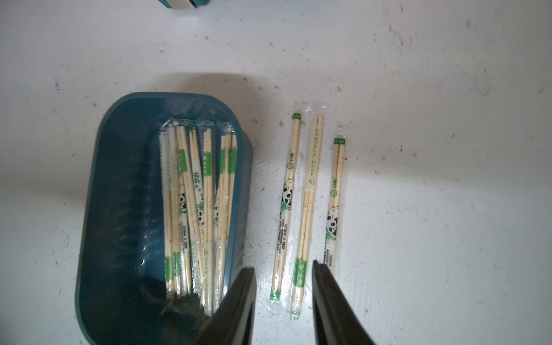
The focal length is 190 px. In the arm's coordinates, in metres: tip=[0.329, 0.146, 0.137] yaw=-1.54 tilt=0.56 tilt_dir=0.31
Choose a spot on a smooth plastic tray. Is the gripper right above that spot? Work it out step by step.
Smooth plastic tray: at (119, 291)
Going straight down, the gripper lands at: (299, 226)
Error right in the image: about -0.216 m
Error up in the image: about -0.077 m
Image right, in the arm's axes = (cos(yaw), sin(yaw)) = (cos(-1.54), sin(-1.54)) = (0.031, -1.000)
Image up, in the arm's axes = (-sin(yaw), cos(yaw)) = (1.000, 0.031)
Move = error right * image right + error up * image up = -0.216 * (0.031, -1.000) + (-0.077) * (1.000, 0.031) = (-0.084, 0.214) m
Target = tip + move = (0.329, 0.146) + (-0.084, 0.214) = (0.245, 0.360) m
Length of the move = sqrt((-0.084)^2 + 0.214^2) = 0.230 m
Lined up (within 0.02 m)? 0.230 >= 0.02, so no
